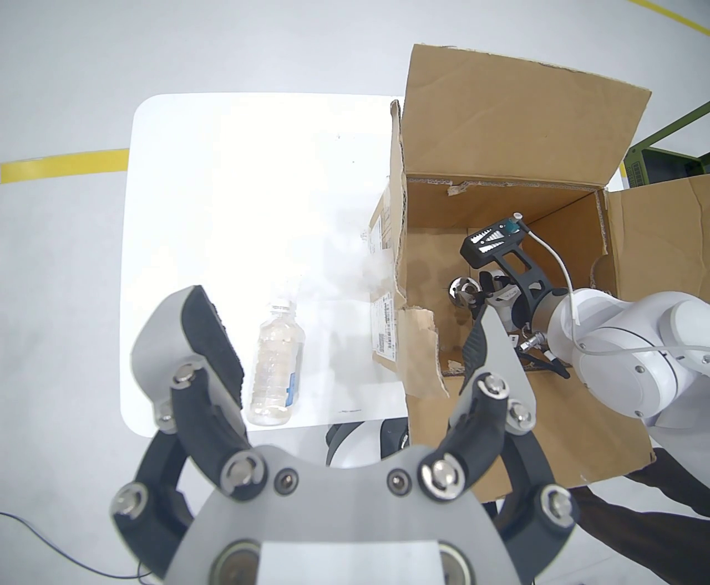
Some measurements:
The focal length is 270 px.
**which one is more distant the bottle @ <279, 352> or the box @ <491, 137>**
The bottle

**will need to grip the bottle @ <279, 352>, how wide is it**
Around 67 mm

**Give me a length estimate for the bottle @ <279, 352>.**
Around 180 mm

